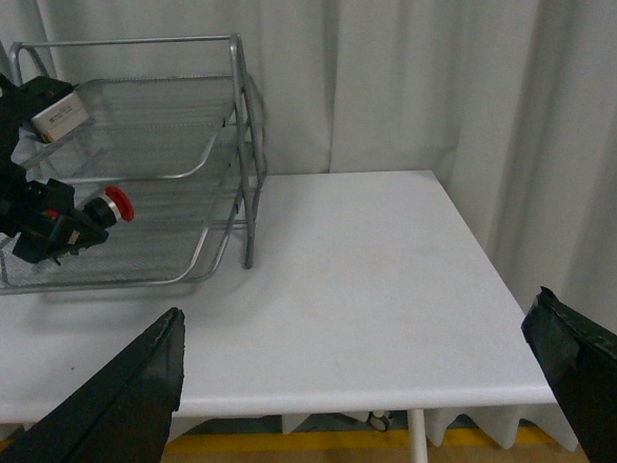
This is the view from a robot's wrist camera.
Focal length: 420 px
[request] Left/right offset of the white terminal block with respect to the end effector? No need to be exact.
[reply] left by 20 centimeters
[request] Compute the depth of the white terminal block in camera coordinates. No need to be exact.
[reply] around 33 centimeters
